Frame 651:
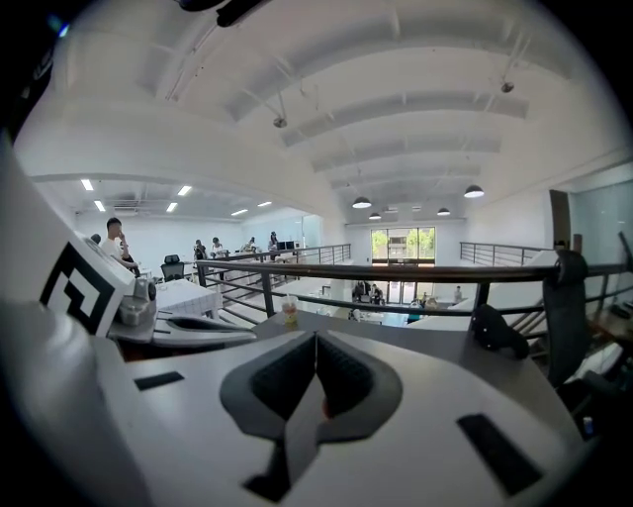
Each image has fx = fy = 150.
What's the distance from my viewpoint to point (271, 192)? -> Approx. 3.17 m
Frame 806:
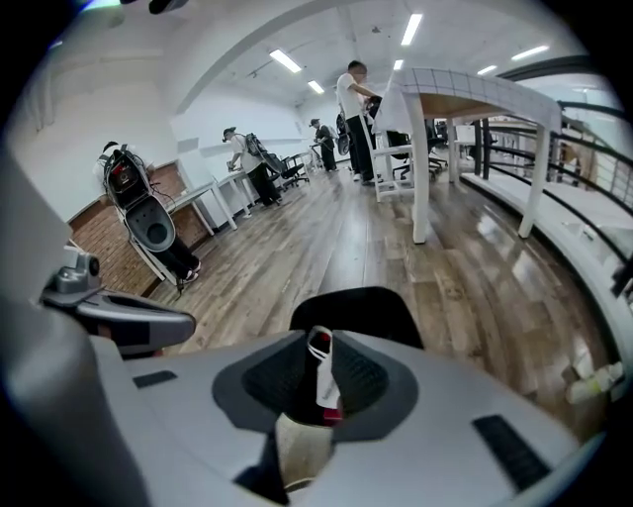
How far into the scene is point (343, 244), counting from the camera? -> Approx. 0.89 m
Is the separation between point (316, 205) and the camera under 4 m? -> Yes
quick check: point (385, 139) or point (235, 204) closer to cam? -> Point (385, 139)
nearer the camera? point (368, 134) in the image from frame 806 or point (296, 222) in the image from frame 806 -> Point (368, 134) in the image from frame 806
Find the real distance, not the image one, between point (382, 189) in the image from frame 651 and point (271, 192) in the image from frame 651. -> Approx. 4.64 m
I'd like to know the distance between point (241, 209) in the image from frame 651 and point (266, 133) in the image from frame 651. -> Approx. 4.18 m
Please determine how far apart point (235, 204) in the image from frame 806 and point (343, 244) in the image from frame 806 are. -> Approx. 2.78 m
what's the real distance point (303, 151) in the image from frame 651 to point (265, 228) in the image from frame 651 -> Approx. 3.64 m
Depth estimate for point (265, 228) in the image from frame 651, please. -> Approx. 6.25 m
